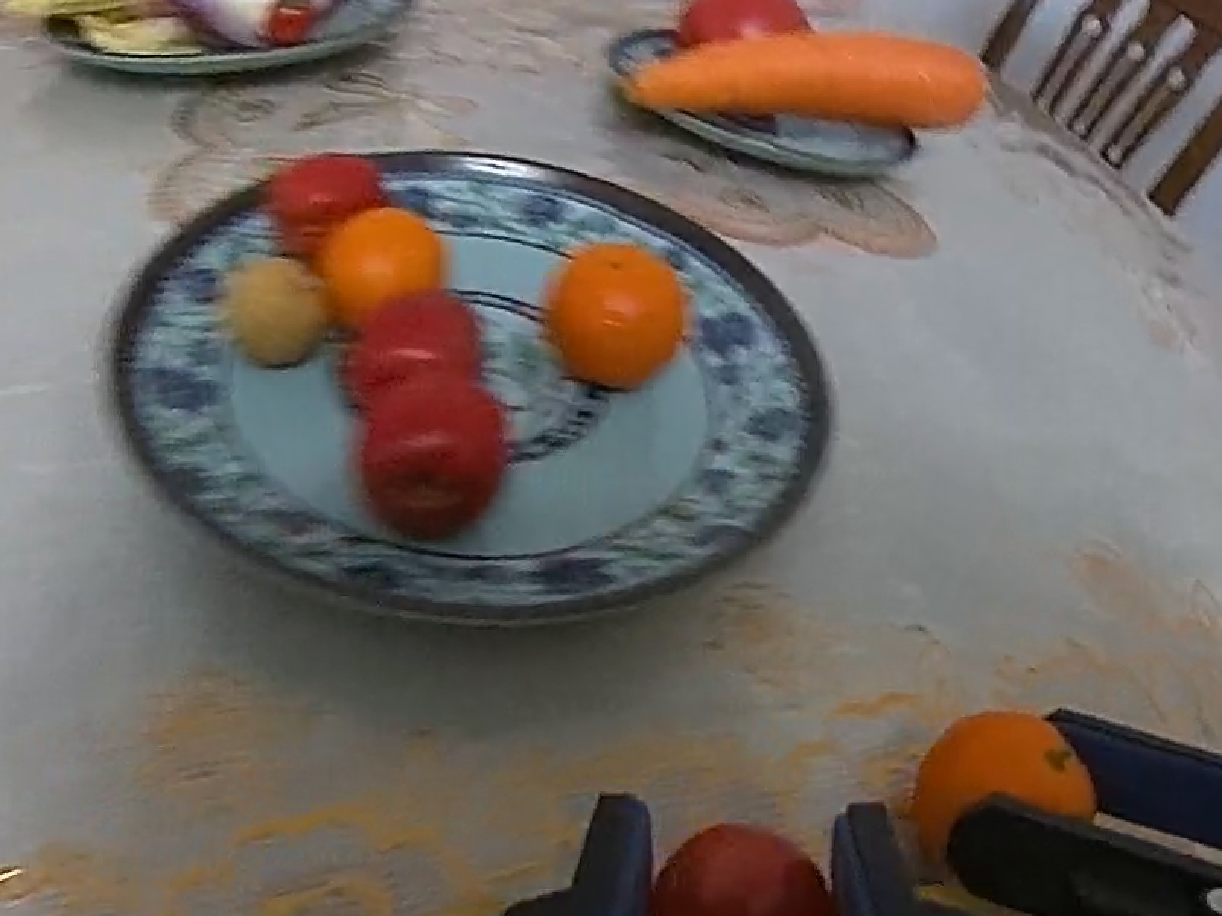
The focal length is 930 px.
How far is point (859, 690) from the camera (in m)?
0.20
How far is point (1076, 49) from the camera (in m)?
1.04
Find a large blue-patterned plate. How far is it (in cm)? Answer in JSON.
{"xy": [641, 492], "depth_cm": 20.7}
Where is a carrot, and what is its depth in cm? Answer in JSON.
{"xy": [869, 79], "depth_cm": 34.9}
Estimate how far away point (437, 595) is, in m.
0.16
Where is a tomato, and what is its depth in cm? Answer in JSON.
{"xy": [743, 904], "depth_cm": 11.5}
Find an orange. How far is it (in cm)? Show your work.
Position in the image: (617, 306)
Edge pixels: (547, 315), (687, 315)
Size in pixels = 687 - 547 = 140 px
Physical size ≈ 3.3 cm
Depth = focal length · physical size / size in pixels = 930 · 3.3 / 140 = 21.9 cm
